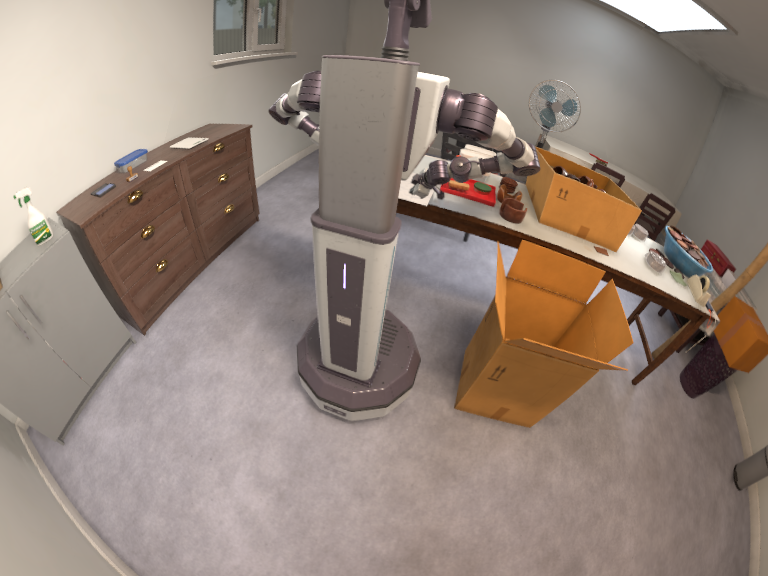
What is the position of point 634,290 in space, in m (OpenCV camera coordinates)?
(1.197, 0.012, 1.090)

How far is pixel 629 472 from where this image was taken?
1.042 m

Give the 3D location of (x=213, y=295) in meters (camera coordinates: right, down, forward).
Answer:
(-1.050, 0.046, 1.651)

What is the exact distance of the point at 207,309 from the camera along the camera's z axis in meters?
1.570

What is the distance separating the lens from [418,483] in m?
1.064

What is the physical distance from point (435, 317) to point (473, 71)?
3.122 metres

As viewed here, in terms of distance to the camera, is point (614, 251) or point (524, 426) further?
point (524, 426)

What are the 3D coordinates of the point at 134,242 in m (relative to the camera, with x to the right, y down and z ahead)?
(-1.259, -0.230, 1.142)

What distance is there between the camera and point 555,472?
1.093 metres

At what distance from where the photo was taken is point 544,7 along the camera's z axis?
2.006m

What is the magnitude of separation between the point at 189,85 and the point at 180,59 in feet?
0.706

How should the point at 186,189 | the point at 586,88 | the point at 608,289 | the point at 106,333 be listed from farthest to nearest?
the point at 586,88 → the point at 186,189 → the point at 106,333 → the point at 608,289

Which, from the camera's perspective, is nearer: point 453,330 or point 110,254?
point 110,254

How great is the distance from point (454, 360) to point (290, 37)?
3.147 m

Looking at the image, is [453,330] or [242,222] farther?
[242,222]

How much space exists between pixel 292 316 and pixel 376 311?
36.82 inches

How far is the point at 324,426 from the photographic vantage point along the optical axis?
1.208m

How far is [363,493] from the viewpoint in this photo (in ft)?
3.328

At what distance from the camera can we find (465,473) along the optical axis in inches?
43.43

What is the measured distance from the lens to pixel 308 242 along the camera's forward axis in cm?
210.6

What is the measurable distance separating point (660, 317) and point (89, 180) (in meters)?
4.433

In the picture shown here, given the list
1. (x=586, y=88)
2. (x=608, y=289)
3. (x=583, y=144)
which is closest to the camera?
(x=608, y=289)

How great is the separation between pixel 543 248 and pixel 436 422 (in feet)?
2.915
